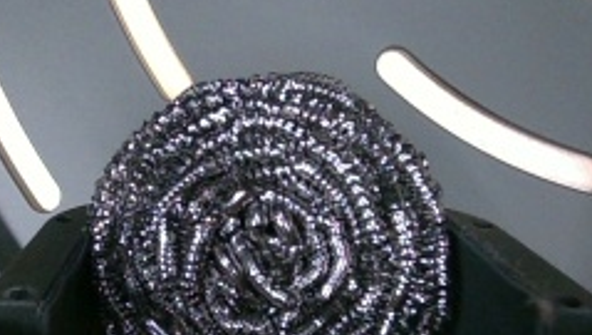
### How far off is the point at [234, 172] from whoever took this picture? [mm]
about 69 mm

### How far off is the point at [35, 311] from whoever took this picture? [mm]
about 56 mm

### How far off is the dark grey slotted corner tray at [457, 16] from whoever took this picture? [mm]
about 130 mm

